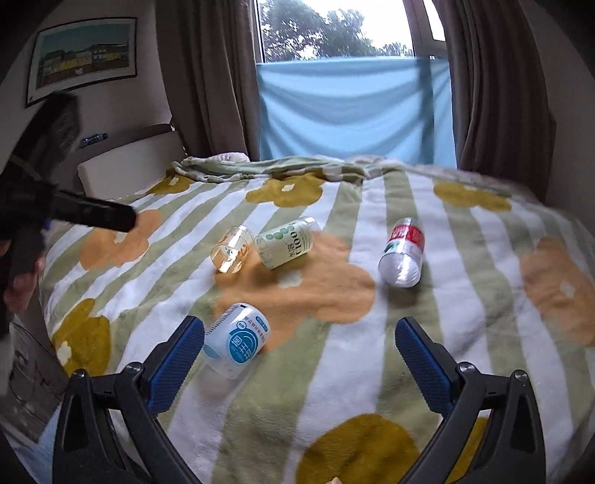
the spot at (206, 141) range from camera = 43.8 in
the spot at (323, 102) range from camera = 38.9 in
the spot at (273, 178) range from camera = 31.2 in
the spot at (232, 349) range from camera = 8.1 in
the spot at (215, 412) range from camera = 7.2 in
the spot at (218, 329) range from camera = 8.3 in
